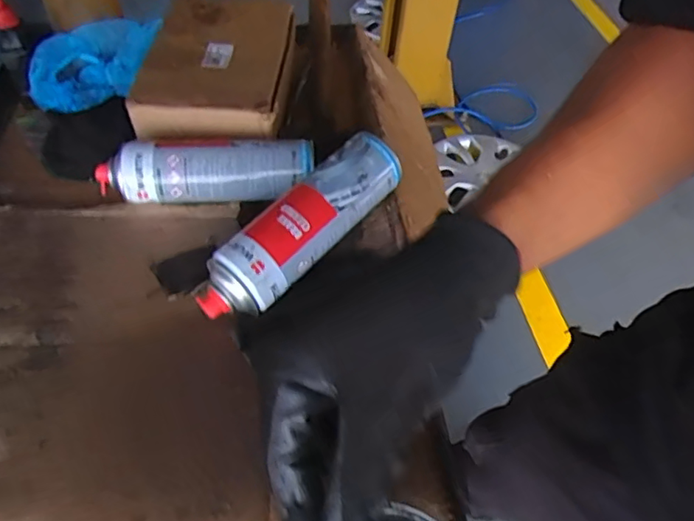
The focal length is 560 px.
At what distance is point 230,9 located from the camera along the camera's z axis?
70.2 centimetres

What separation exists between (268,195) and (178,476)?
293 mm

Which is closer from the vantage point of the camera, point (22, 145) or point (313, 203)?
point (313, 203)

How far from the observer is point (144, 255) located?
21.23 inches

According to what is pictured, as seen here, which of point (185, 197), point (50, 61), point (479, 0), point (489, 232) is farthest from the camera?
point (479, 0)

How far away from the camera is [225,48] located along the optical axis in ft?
2.163

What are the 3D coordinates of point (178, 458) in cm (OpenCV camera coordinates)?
(-12.7, 15.0, 42.0)

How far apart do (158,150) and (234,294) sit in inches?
7.31

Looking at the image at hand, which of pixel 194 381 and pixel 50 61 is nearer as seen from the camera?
pixel 194 381

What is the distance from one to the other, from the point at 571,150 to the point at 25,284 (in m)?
0.473

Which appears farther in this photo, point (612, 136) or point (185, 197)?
point (185, 197)

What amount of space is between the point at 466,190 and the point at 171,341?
142.4cm

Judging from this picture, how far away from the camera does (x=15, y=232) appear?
54.2cm

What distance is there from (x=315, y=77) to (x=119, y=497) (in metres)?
0.577

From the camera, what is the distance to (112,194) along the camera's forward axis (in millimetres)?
588

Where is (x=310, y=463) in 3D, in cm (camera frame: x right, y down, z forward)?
(-1.7, 9.1, 25.0)

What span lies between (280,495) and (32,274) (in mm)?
387

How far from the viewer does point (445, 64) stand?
2034mm

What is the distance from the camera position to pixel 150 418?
17.34 inches

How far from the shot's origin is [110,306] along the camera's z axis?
1.652 feet

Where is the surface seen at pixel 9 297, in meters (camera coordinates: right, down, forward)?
(-0.304, 0.033, 0.501)

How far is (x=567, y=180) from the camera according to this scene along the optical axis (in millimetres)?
279

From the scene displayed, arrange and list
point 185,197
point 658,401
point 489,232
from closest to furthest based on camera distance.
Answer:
point 489,232 < point 658,401 < point 185,197
